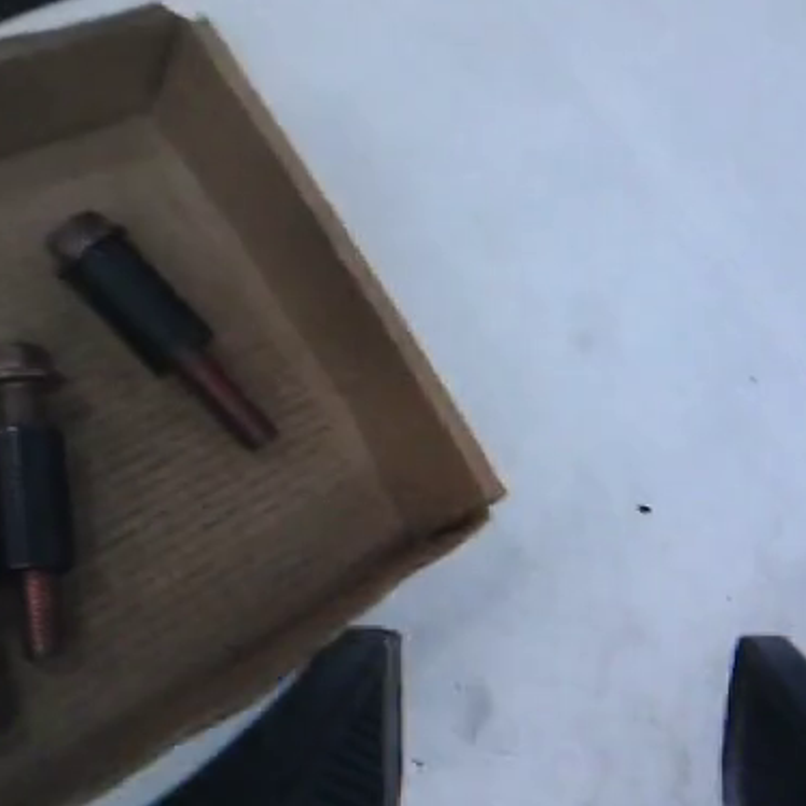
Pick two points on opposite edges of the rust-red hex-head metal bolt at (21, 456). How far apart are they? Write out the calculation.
Actual size: about 7.3 cm
Opposite edges: (13, 343), (38, 661)
Size in pixels = sqrt((38 - 13)^2 + (661 - 343)^2) = 319 px
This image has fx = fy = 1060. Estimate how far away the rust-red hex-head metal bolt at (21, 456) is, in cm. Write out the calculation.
Depth = focal length * actual size / size in pixels = 1060 * 7.3 / 319 = 24.3 cm
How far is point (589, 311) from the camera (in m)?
0.345
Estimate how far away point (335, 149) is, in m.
0.319
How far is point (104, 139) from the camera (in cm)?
28.8
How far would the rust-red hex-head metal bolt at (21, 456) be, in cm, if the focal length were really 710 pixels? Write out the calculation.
Depth = focal length * actual size / size in pixels = 710 * 7.3 / 319 = 16.2 cm
